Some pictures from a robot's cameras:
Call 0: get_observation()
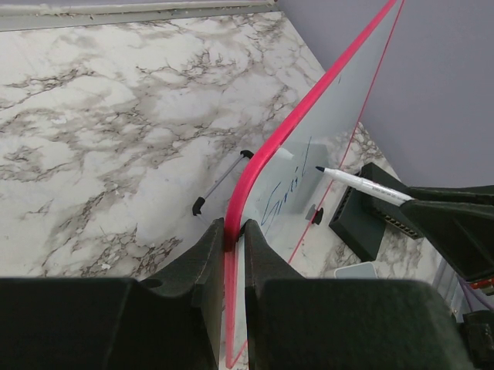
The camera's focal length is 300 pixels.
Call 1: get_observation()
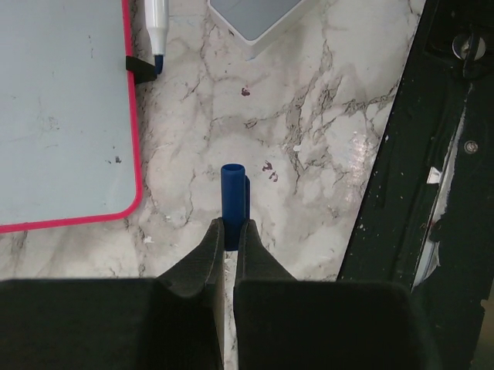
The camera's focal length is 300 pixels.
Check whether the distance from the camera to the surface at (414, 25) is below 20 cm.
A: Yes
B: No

B: No

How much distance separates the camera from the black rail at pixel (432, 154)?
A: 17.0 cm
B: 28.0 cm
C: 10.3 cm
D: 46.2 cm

B: 28.0 cm

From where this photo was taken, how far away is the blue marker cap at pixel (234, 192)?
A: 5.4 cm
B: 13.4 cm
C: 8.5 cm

B: 13.4 cm

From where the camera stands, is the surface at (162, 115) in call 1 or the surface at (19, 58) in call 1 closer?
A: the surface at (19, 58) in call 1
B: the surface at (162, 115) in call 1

A: the surface at (19, 58) in call 1

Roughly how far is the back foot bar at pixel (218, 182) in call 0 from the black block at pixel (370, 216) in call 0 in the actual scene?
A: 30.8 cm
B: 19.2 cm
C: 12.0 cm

A: 30.8 cm

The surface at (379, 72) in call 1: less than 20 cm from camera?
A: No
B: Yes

A: No

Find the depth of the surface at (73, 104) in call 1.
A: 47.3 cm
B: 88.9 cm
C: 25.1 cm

C: 25.1 cm

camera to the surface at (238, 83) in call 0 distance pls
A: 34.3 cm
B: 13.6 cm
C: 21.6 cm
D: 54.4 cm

D: 54.4 cm

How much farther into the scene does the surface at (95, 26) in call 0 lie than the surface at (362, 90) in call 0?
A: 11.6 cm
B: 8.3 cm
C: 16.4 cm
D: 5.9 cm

A: 11.6 cm

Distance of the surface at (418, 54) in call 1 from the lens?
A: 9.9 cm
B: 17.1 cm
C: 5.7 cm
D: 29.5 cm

D: 29.5 cm

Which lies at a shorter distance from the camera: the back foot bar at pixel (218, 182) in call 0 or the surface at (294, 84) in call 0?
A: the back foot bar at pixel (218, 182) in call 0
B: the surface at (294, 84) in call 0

A: the back foot bar at pixel (218, 182) in call 0

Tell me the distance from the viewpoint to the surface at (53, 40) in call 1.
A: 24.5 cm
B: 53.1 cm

A: 24.5 cm

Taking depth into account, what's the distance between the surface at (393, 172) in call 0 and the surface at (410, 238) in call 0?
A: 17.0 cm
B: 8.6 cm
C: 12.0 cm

A: 17.0 cm

